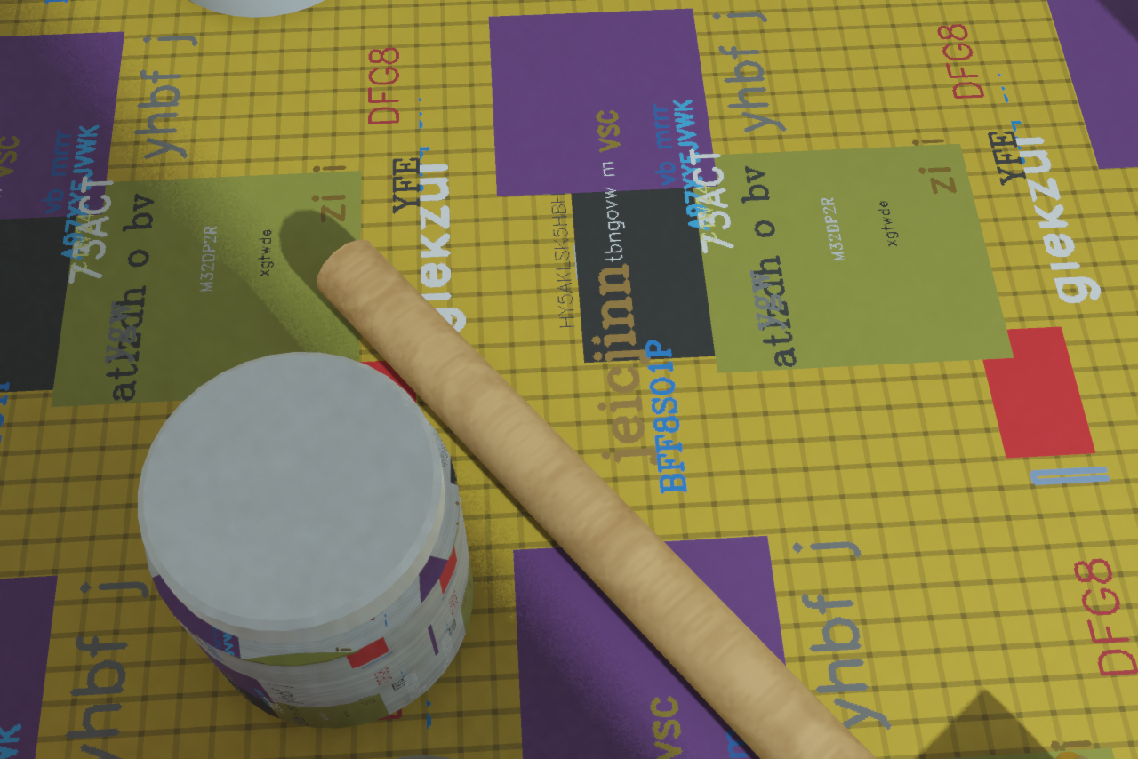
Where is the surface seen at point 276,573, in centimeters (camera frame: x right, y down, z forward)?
(-7.2, 4.8, 32.5)

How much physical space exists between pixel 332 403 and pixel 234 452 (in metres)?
0.028

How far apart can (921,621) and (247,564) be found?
21.6 centimetres

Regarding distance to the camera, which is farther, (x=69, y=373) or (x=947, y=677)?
(x=69, y=373)

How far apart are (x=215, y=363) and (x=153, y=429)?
0.031 meters

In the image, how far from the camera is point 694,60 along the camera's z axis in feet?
1.729

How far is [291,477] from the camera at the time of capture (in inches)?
13.26

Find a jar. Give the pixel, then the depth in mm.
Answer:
[309, 537], 329 mm

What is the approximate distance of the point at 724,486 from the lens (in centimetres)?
44.1

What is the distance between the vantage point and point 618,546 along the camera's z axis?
404 mm

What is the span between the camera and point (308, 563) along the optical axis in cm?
32.6

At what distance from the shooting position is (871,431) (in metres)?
0.451

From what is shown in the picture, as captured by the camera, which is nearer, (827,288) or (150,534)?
(150,534)

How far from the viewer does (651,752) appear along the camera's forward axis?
0.400 metres

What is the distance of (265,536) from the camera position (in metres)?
0.329

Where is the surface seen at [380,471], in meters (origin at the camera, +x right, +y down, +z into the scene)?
(-0.049, 0.024, 0.338)

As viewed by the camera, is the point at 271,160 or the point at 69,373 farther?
the point at 271,160

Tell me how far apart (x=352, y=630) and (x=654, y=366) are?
168 mm
